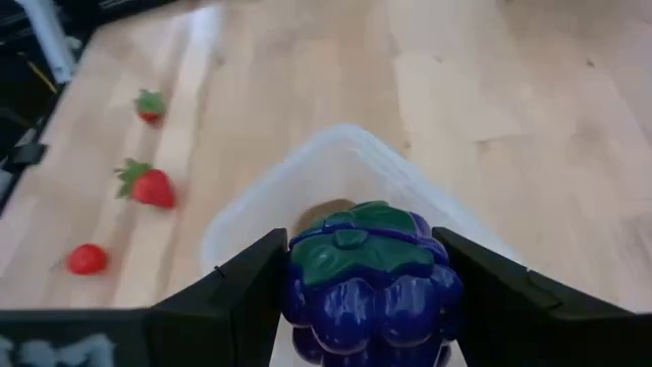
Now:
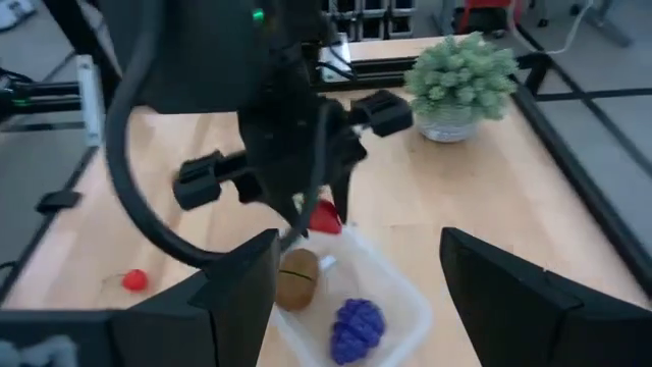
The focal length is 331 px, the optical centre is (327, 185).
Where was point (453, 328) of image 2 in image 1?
hidden
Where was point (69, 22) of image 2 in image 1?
out of view
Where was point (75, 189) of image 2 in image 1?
[42, 140]
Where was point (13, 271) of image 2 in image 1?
out of view
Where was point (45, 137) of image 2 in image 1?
hidden
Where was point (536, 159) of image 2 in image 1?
out of view
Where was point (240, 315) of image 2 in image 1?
on the gripper
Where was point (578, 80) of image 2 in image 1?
out of view
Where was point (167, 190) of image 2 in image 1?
[138, 127]
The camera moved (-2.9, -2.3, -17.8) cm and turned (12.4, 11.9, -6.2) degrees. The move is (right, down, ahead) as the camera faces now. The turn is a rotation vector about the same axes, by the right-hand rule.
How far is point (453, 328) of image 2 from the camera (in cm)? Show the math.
Same point in image 1: hidden, so can't triangulate
Depth ≈ 33.9 cm
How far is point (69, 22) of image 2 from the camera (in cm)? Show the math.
Same point in image 1: out of view, so can't triangulate
Depth ≈ 51.4 cm
